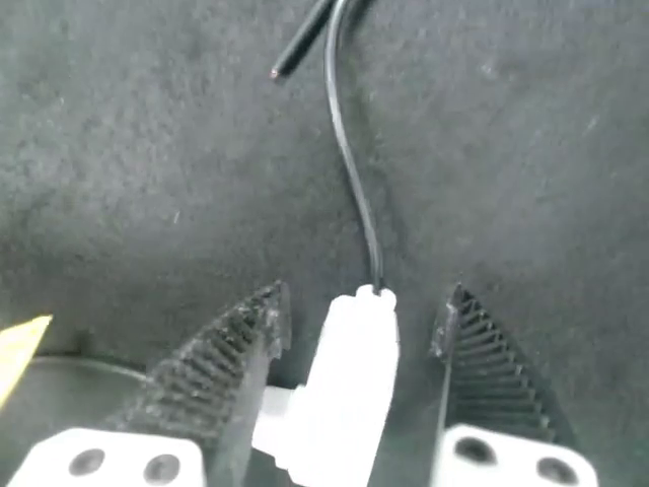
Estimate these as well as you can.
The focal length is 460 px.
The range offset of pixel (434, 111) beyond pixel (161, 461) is 0.057 m.
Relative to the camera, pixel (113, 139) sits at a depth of 0.136 m.
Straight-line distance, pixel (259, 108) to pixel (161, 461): 0.094 m.
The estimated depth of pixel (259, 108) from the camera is 0.132 m.
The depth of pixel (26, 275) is 0.149 m.
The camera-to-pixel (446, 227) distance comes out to 0.138 m.
